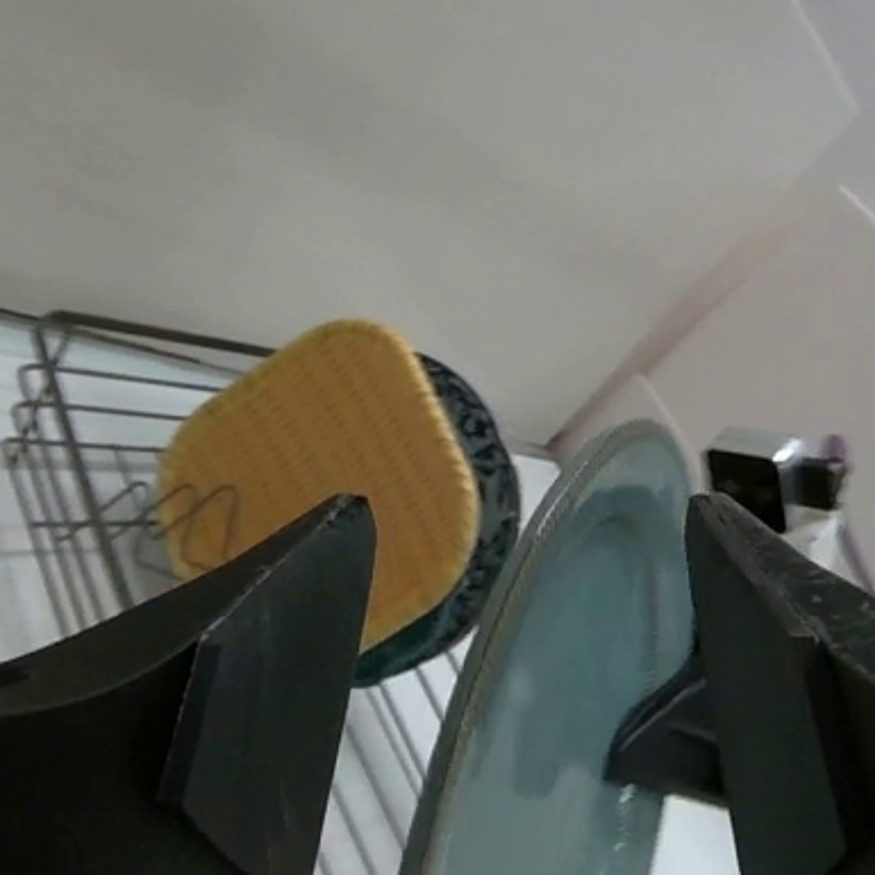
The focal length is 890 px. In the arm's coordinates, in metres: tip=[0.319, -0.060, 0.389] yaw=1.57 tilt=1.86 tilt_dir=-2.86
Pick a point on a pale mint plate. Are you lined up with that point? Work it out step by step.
Pale mint plate: at (562, 835)
Spot straight below the gripper: below the image
Error right in the image: about 0.115 m
Error up in the image: about 0.058 m
Image right, in the arm's axes = (cos(yaw), sin(yaw)) = (cos(1.57), sin(1.57)) = (0.001, 1.000)
Image up, in the arm's axes = (-sin(yaw), cos(yaw)) = (-1.000, 0.001)
Move = error right * image right + error up * image up = 0.115 * (0.001, 1.000) + 0.058 * (-1.000, 0.001) = (-0.058, 0.115) m
Goal = tip + move = (0.319, -0.060) + (-0.058, 0.115) = (0.261, 0.055) m
Length of the move = sqrt((-0.058)^2 + 0.115^2) = 0.129 m
Lined up (within 0.02 m)? 0.129 >= 0.02, so no
